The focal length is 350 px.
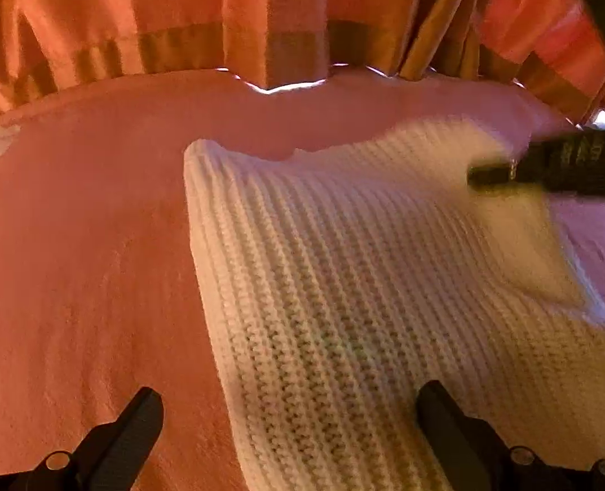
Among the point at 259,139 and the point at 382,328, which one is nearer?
the point at 382,328

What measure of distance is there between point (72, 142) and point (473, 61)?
0.576 metres

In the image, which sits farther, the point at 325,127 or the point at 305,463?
the point at 325,127

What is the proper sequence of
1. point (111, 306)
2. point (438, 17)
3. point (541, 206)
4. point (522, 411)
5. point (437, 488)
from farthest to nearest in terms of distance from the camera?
point (438, 17) → point (111, 306) → point (541, 206) → point (522, 411) → point (437, 488)

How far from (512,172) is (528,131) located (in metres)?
0.382

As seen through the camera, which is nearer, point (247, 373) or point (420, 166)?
point (247, 373)

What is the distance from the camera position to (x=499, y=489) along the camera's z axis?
0.057 meters

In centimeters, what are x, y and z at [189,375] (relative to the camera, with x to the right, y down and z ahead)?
(-6.1, 7.0, 17.3)

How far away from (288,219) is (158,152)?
0.689 feet

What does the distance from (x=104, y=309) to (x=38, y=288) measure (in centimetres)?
6.4

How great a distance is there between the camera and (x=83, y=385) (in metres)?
0.158

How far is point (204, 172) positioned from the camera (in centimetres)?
17.3

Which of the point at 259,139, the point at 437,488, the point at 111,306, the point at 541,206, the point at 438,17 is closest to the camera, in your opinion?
the point at 437,488

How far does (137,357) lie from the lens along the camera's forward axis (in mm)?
175

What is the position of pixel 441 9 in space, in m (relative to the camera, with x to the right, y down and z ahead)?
(0.186, -0.324, 0.361)

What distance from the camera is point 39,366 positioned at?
15.9 cm

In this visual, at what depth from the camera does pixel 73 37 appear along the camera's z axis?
30.3 centimetres

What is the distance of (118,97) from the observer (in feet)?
1.214

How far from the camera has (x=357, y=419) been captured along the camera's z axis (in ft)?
0.350

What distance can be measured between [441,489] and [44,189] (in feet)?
1.206

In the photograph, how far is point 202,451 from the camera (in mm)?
147

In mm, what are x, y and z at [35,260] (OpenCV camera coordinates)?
(-203, 4, 210)

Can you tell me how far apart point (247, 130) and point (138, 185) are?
0.399 feet
